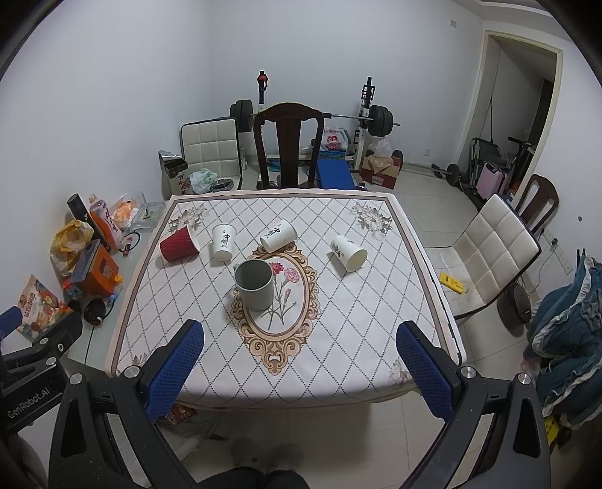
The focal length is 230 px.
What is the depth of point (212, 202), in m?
0.809
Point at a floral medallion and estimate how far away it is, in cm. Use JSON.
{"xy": [274, 333], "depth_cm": 50.0}
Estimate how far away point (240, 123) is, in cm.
177.7
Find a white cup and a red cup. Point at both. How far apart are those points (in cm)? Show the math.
White cup: at (352, 255), depth ≈ 57.5 cm
Red cup: at (183, 243), depth ≈ 58.7 cm
Offset in the image plane ≈ 45.7 cm
Depth offset = 58.7 - 57.5 = 1.2 cm
Total distance = √(offset in the image plane² + depth offset²) = √(45.7² + 1.2²) = 45.7 cm
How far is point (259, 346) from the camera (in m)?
0.478
